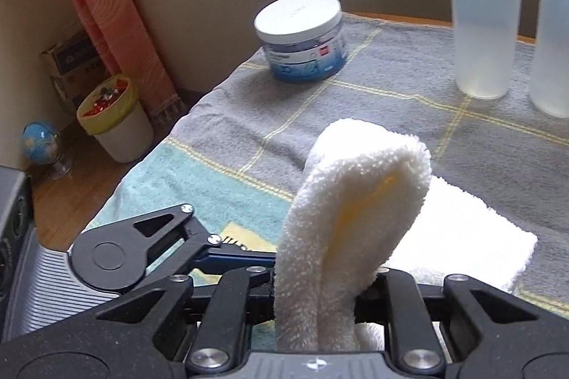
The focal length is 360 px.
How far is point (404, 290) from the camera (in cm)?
8.6
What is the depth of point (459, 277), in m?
0.090
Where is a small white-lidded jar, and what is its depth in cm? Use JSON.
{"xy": [300, 28], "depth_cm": 36.2}
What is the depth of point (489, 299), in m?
0.078
